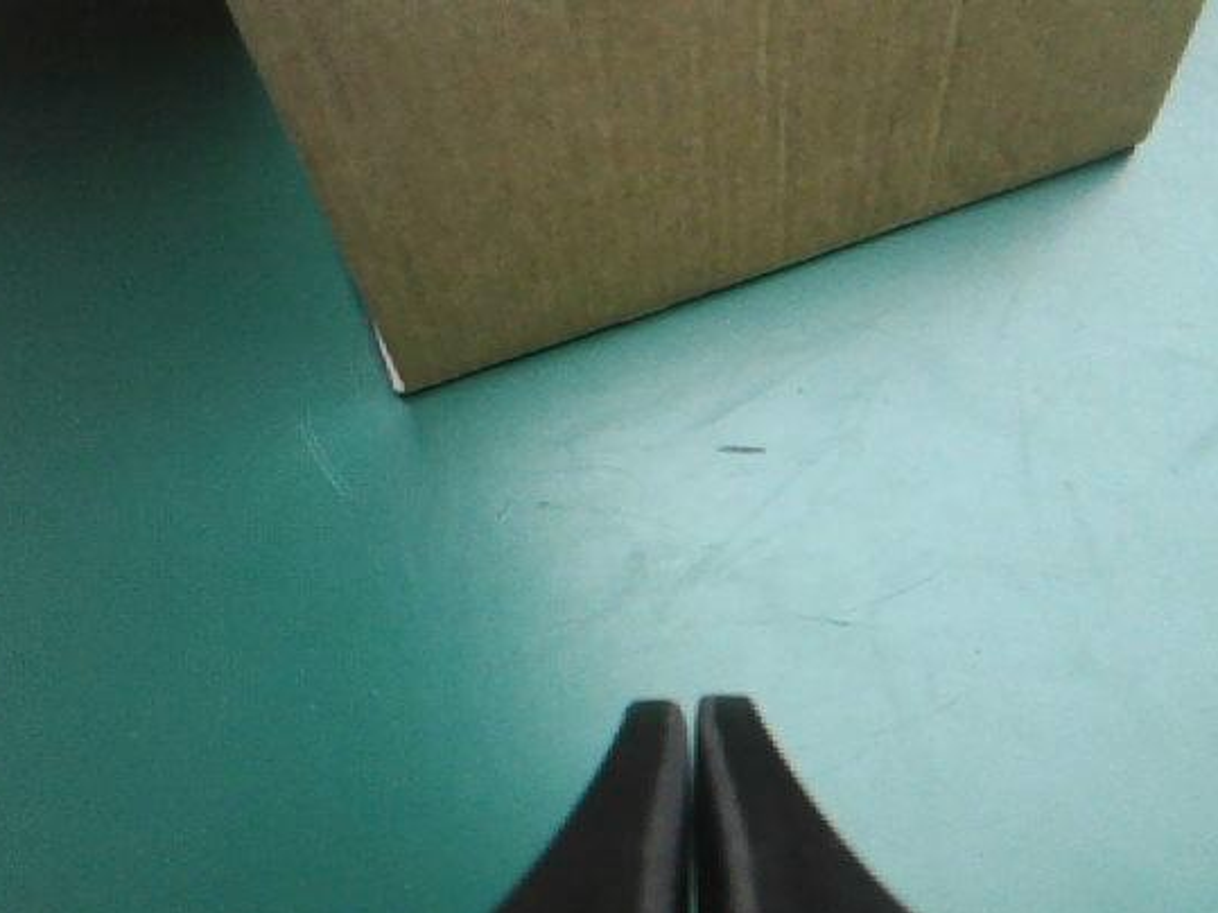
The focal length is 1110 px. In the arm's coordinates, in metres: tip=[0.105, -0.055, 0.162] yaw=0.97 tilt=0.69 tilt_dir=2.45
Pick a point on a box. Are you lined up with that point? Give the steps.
Box: pixel (545, 170)
Spot straight below the gripper: (665, 814)
Offset right in the picture ≈ -0.019 m
Offset up in the picture ≈ 0.102 m
Picture right, in the arm's axes = (cos(yaw), sin(yaw)) = (cos(0.97), sin(0.97)) = (0.565, 0.825)
Picture up, in the arm's axes = (-sin(yaw), cos(yaw)) = (-0.825, 0.565)
Move = offset right · picture right + offset up · picture up = -0.019 · (0.565, 0.825) + 0.102 · (-0.825, 0.565) = (-0.095, 0.042) m
Goal = tip + move = (0.105, -0.055) + (-0.095, 0.042) = (0.010, -0.013) m
Distance to move = √((-0.095)² + 0.042²) = 0.104 m
Lined up (within 0.02 m)? 0.104 ≥ 0.02, so no
